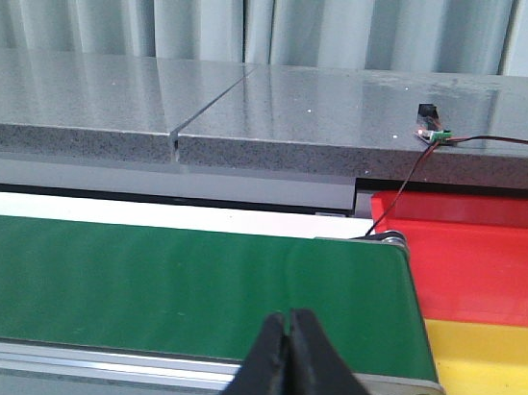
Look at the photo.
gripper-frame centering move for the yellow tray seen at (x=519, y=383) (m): 0.168 to the right; 0.165 down
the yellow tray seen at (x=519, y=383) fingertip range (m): 0.301
